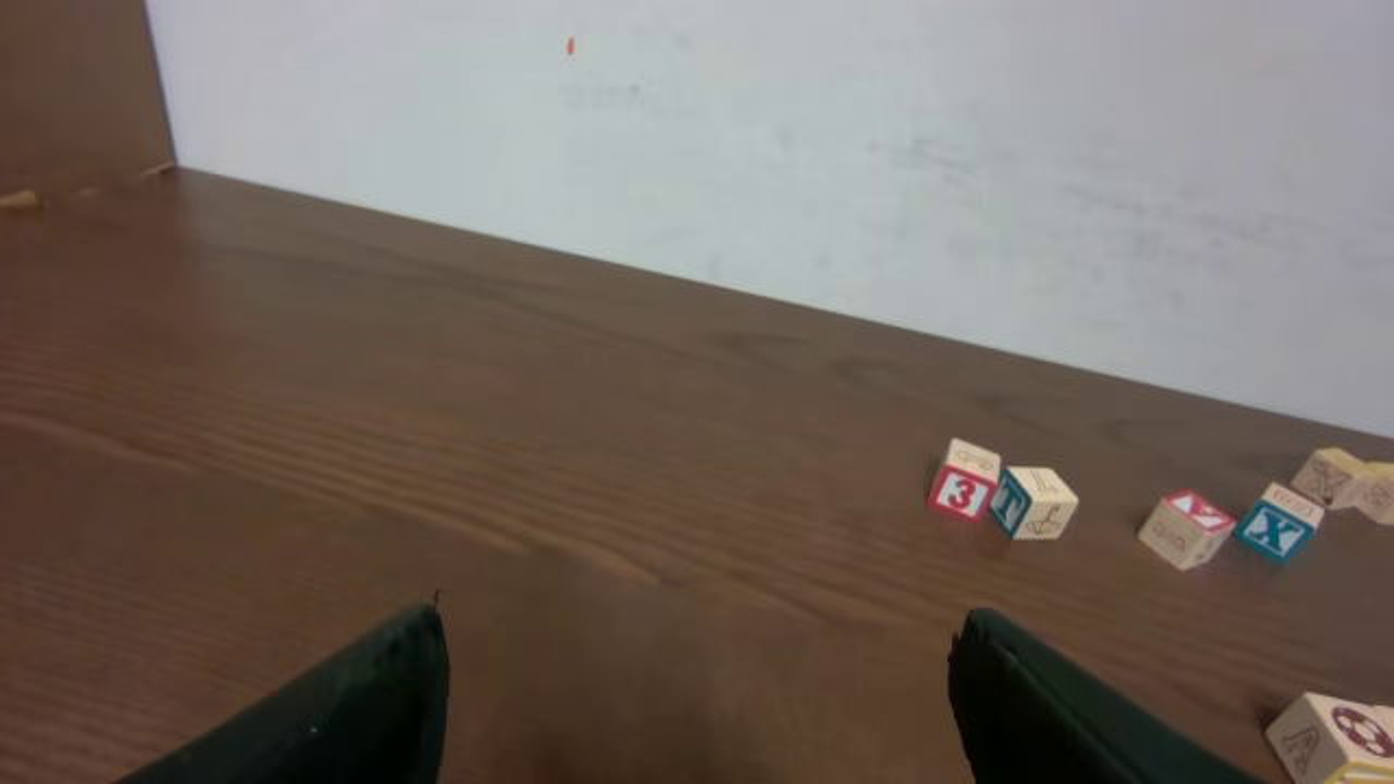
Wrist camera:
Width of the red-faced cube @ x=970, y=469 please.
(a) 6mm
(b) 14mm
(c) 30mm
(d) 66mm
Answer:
c
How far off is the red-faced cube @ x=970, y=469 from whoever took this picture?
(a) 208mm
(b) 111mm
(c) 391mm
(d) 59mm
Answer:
c
